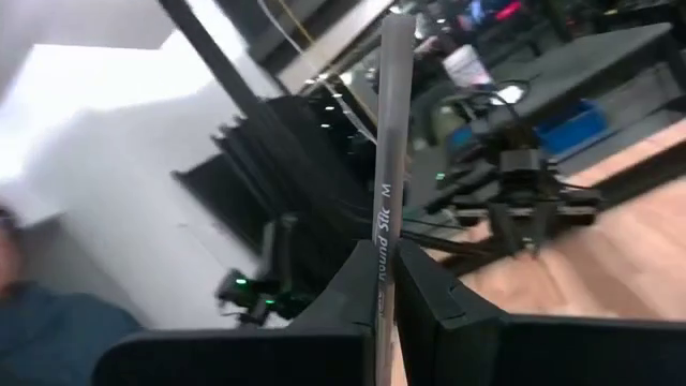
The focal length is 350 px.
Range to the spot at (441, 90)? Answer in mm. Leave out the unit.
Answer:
3478
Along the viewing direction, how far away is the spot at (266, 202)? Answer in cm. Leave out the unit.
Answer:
306.9
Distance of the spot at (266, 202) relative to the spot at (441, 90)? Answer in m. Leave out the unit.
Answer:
2.029
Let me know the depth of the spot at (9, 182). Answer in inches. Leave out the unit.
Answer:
125.4
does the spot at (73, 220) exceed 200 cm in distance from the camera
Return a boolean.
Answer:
True
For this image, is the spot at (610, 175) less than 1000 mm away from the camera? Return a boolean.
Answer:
True
